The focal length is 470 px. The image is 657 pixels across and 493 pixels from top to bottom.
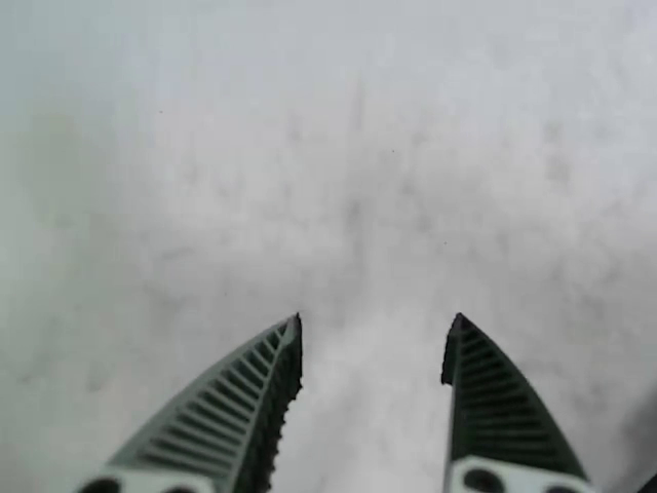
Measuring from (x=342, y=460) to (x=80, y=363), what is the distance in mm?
89

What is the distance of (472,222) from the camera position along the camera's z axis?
145 millimetres

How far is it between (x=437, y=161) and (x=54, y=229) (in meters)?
0.126

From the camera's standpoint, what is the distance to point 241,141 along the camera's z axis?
0.151 meters

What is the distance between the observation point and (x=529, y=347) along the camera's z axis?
143 millimetres

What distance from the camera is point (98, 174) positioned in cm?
15.4

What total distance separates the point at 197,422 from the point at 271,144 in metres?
0.089

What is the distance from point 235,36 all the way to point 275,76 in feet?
0.061

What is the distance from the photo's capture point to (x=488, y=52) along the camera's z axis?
146 millimetres

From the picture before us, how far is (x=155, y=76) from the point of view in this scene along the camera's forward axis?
0.504ft

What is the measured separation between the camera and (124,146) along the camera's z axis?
15.4cm

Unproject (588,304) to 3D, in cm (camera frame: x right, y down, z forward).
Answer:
(8.2, 1.9, 14.2)

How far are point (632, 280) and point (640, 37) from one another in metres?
0.075

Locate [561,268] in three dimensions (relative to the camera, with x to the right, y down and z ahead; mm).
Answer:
(74, 8, 143)

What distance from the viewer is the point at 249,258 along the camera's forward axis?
0.489 ft

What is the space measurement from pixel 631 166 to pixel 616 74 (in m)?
0.029

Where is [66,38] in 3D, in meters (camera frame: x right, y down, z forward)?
(-0.084, -0.068, 0.157)

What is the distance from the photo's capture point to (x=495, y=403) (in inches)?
3.75
